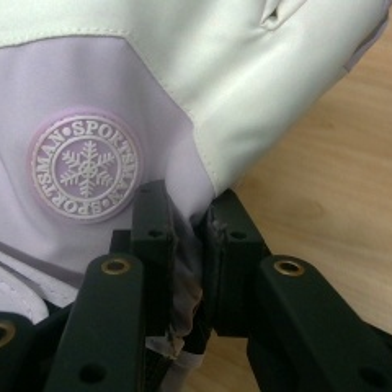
### The round snowflake badge at pixel <87, 169> width?
[1] 28 millimetres [2] 16 millimetres
[1] 28 millimetres

### What's the camera depth reading for the round snowflake badge at pixel <87, 169>?
[1] 51 millimetres [2] 28 millimetres [3] 93 millimetres
[3] 93 millimetres

